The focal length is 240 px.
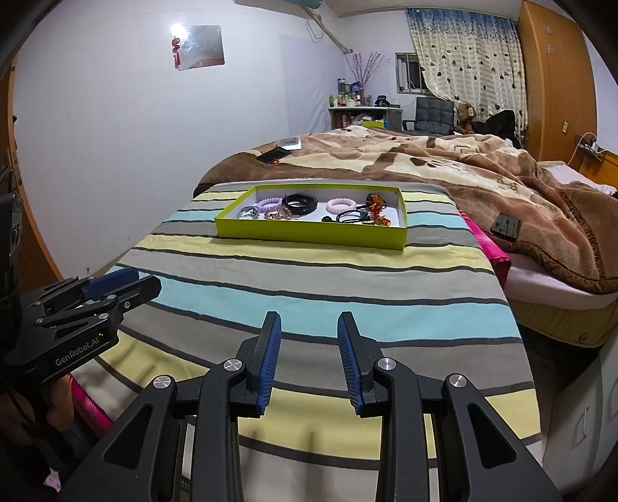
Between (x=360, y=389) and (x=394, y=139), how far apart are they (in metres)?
1.491

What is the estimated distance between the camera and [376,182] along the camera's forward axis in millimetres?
493

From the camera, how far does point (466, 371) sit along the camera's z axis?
143mm

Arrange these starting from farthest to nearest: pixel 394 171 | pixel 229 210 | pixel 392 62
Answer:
1. pixel 392 62
2. pixel 394 171
3. pixel 229 210

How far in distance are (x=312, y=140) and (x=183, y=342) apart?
1195mm

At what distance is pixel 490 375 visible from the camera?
133 mm

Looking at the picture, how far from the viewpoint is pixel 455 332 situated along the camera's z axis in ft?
0.579

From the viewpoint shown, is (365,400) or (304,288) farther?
(304,288)

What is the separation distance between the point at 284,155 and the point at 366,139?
1.634 ft

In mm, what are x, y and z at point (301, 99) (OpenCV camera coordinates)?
(-74, -1530, 2063)

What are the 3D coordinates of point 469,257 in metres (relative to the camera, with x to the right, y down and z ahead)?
(0.206, 0.007, 0.257)

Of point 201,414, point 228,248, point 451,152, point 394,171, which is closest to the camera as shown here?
point 201,414

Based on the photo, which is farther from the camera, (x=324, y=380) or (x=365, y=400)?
(x=324, y=380)

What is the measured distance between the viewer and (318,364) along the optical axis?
172 mm

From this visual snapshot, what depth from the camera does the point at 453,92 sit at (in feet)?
5.696

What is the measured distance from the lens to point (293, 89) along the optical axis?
193.8cm

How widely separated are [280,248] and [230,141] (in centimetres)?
169.9

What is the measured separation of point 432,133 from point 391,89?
0.817 metres

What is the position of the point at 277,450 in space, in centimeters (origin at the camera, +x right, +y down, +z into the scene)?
(-2.1, 12.9, 11.4)

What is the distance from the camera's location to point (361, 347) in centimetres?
8.8

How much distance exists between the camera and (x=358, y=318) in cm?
20.9

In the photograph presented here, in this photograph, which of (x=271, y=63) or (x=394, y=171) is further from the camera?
(x=271, y=63)

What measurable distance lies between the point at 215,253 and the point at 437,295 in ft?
0.948
